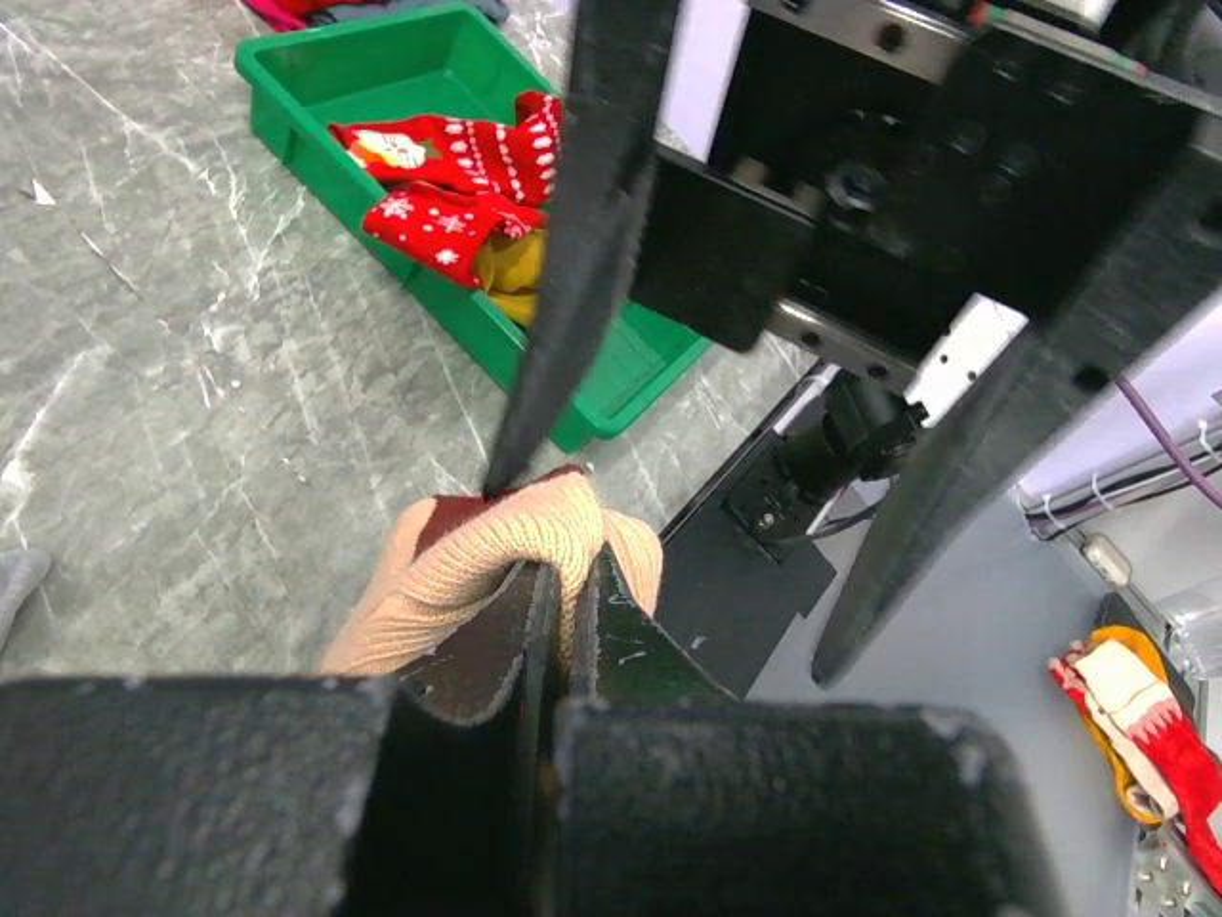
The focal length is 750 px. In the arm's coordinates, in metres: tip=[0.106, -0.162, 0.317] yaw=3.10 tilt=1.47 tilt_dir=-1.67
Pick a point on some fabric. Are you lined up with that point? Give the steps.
Fabric: at (451, 549)
Spot straight below the gripper: (305, 780)
Gap right in the image ≈ -0.028 m, ignoring height (the point only appears right of the landing spot because of the viewpoint)
Gap up in the image ≈ -0.009 m, ignoring height (the point only appears above the landing spot because of the viewpoint)
Image right, in the arm's axes = (cos(yaw), sin(yaw)) = (cos(3.10), sin(3.10)) = (-0.999, 0.042)
Image up, in the arm's axes = (-sin(yaw), cos(yaw)) = (-0.042, -0.999)
Move = gap right × image right + gap up × image up = -0.028 × (-0.999, 0.042) + (-0.009) × (-0.042, -0.999) = (0.028, 0.008) m
Target = tip + move = (0.106, -0.162) + (0.028, 0.008) = (0.134, -0.154) m
Length of the move = √(0.028² + 0.008²) = 0.029 m
Lined up (within 0.02 m)? 0.029 ≥ 0.02, so no
